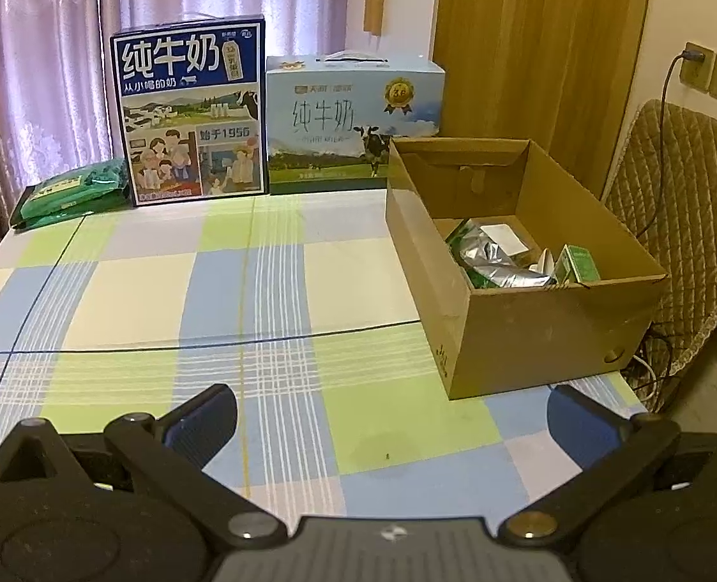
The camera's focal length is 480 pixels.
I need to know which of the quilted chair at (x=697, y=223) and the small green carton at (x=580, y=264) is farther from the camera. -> The quilted chair
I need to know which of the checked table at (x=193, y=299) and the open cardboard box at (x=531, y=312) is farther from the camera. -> The checked table
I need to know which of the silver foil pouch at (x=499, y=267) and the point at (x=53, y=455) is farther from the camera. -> The silver foil pouch at (x=499, y=267)
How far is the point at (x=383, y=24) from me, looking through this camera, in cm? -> 100.2 centimeters
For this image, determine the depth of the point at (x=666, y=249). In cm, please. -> 78.1 centimeters
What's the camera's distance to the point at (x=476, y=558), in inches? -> 2.1 inches
